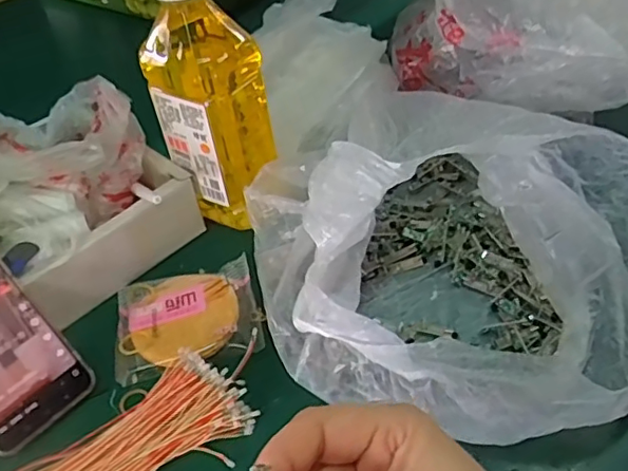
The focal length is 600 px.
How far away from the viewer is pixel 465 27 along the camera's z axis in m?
0.562

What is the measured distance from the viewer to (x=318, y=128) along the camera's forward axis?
0.587 meters

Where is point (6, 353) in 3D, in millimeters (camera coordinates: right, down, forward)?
(-213, 82, 417)

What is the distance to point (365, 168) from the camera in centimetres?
41.9

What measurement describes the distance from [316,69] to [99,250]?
297 millimetres

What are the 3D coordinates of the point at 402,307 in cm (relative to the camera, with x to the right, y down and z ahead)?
(6.8, 5.6, 46.5)

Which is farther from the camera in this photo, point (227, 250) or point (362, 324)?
point (227, 250)

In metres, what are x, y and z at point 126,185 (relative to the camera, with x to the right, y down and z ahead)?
(-0.166, -0.044, 0.532)

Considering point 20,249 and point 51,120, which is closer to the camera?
point 20,249

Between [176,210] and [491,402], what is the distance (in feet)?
0.993

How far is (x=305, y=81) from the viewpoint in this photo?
0.624m

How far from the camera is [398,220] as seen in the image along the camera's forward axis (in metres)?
0.531

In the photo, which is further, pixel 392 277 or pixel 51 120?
pixel 51 120

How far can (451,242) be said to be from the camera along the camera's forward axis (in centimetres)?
49.7

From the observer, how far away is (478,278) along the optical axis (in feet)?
1.553

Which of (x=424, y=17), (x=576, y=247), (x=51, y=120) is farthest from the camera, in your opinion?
(x=424, y=17)

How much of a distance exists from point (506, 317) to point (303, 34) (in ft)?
1.225

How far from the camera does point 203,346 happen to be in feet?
1.456

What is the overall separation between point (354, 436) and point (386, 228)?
330 millimetres

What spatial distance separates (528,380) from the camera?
1.191 ft

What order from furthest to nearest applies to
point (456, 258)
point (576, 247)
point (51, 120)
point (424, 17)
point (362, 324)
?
point (424, 17)
point (51, 120)
point (456, 258)
point (576, 247)
point (362, 324)

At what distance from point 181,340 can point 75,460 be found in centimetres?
10.7

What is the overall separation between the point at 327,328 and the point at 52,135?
0.372m
